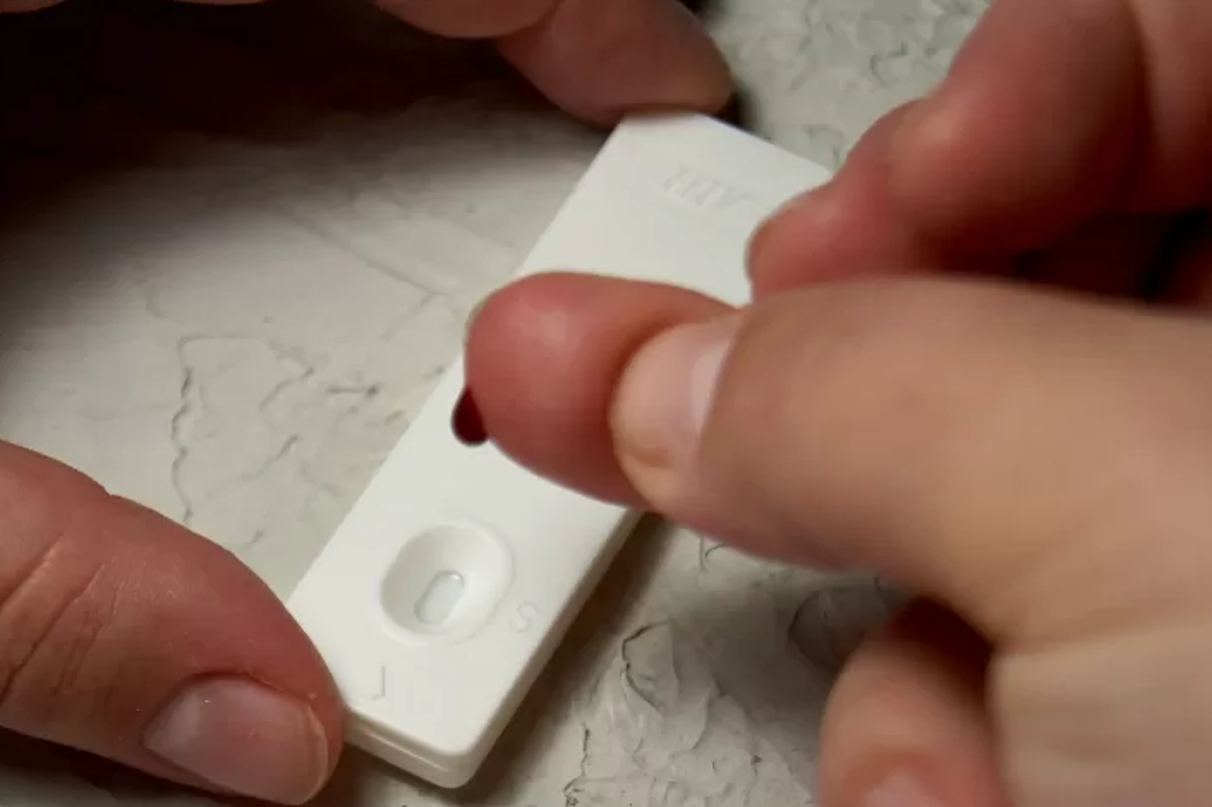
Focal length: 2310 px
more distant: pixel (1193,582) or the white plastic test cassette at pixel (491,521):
white plastic test cassette at pixel (491,521)
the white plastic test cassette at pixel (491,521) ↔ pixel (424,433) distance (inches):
0.4
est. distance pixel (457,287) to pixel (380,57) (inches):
1.1
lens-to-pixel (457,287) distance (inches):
8.6
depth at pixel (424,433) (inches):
8.1
